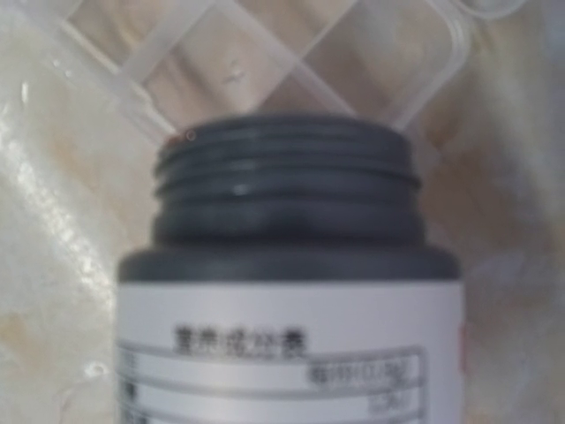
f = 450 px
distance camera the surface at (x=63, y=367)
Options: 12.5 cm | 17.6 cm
12.5 cm
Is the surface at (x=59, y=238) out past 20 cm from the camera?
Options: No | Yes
No
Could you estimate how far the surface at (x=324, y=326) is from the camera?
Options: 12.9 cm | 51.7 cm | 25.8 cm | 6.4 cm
6.4 cm
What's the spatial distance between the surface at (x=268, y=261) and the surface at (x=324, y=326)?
1.3 cm
